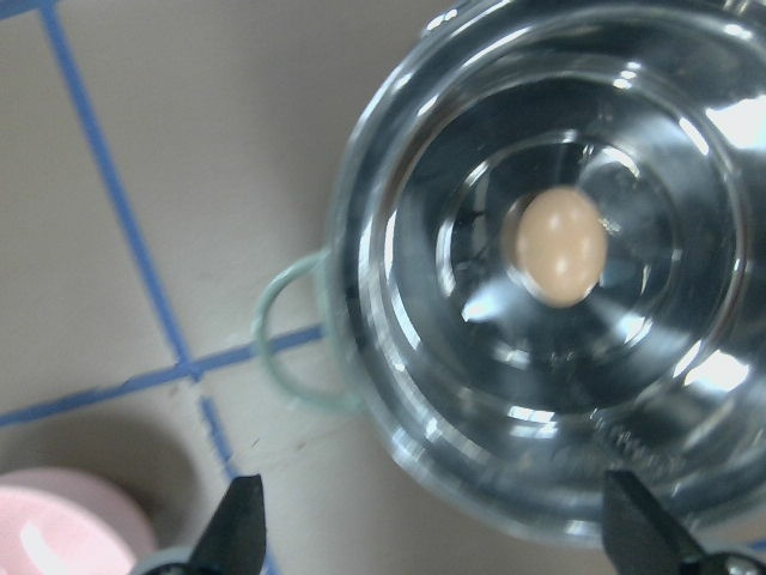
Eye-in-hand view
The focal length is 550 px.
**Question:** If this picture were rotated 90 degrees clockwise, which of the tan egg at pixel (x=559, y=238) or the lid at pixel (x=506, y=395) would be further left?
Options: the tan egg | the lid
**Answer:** the lid

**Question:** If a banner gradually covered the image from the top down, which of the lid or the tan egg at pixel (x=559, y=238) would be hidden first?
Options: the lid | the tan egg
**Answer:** the tan egg

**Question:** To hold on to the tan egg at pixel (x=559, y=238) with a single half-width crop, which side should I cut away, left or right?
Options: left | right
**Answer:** left

